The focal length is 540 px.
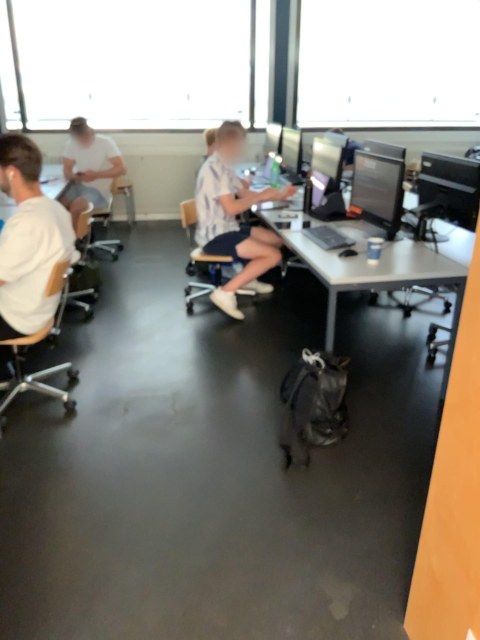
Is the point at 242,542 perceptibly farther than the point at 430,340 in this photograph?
No

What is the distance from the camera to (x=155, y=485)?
228 centimetres

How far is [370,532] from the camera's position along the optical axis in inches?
80.1

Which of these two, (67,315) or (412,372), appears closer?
(412,372)

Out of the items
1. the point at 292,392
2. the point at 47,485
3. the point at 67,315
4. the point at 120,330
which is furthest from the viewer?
the point at 120,330

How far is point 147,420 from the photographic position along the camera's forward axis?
8.94ft

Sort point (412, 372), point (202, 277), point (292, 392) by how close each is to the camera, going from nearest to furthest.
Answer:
point (292, 392), point (412, 372), point (202, 277)

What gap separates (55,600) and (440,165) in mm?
2841

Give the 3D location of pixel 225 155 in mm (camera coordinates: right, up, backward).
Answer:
(-101, 1146, -3916)

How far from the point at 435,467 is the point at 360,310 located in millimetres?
2729

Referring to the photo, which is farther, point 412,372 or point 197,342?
point 197,342

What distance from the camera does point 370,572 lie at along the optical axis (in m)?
1.87

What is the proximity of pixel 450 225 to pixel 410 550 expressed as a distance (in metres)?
1.85

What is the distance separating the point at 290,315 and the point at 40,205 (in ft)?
6.76

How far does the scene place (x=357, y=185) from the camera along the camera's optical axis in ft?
10.9

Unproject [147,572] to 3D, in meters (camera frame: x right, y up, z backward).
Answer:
(-0.31, -0.89, -1.86)

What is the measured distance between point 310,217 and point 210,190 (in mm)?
742

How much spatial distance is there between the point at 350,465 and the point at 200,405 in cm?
86

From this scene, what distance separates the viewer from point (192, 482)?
7.52 ft

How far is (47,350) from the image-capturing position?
3230 mm

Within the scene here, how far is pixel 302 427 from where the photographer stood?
2.48 meters

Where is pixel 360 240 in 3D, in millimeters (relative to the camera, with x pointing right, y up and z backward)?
(725, 437, -3234)

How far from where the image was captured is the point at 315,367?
247 cm
